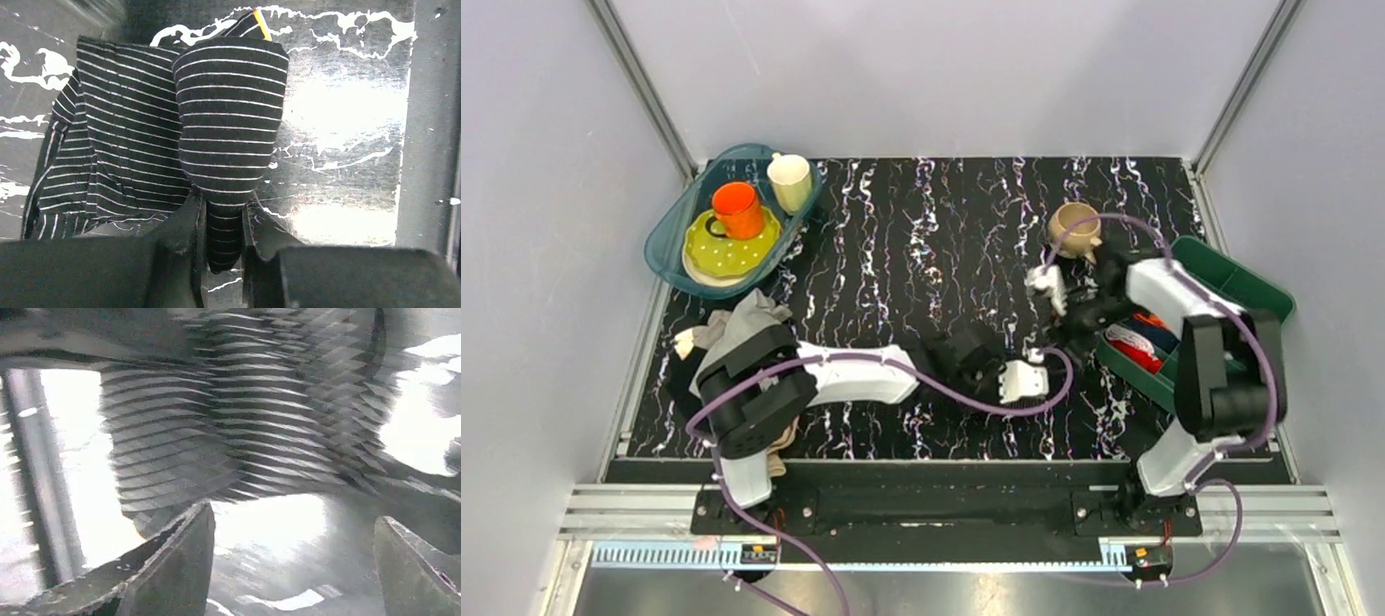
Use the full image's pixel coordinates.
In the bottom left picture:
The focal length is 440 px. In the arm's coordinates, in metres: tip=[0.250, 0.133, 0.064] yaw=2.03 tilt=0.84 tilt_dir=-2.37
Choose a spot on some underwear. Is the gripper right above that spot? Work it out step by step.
Underwear: pixel (258, 410)
Where the gripper would land: (330, 501)
Offset right in the image ~ -0.030 m
Offset up in the image ~ 0.043 m
Image right, in the arm's axes = (cos(yaw), sin(yaw)) = (cos(2.03), sin(2.03)) = (-0.443, 0.896)
Image up, in the arm's axes = (-sin(yaw), cos(yaw)) = (-0.896, -0.443)
Move = offset right * image right + offset up * image up = -0.030 * (-0.443, 0.896) + 0.043 * (-0.896, -0.443) = (-0.025, -0.046) m
Target = tip + move = (0.250, 0.133) + (-0.025, -0.046) = (0.225, 0.087) m
Distance to move = sqrt((-0.025)**2 + (-0.046)**2) = 0.052 m
Lined up (within 0.02 m)? 0.052 >= 0.02, so no
